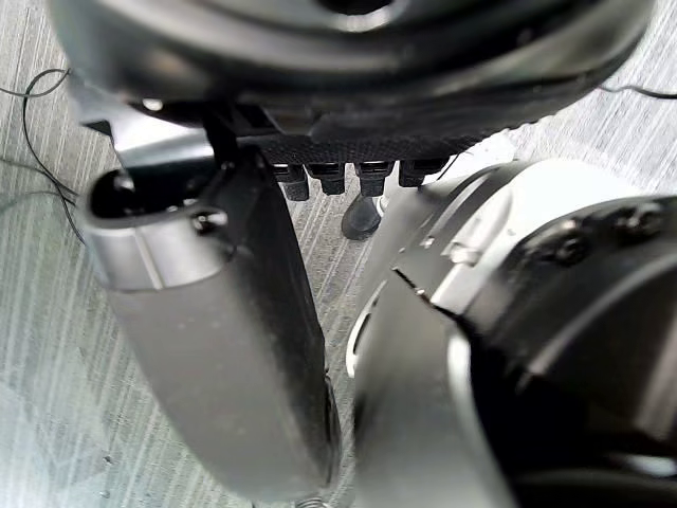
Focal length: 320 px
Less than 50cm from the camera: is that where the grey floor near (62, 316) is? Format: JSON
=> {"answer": false}
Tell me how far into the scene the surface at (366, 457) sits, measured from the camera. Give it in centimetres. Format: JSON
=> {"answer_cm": 8.5}
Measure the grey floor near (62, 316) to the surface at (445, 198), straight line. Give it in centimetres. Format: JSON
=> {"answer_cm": 97.1}
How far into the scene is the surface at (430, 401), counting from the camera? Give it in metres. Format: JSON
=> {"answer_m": 0.072}
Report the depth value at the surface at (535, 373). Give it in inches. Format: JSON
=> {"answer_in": 2.8}
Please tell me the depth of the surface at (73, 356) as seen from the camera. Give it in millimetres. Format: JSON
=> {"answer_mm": 785}
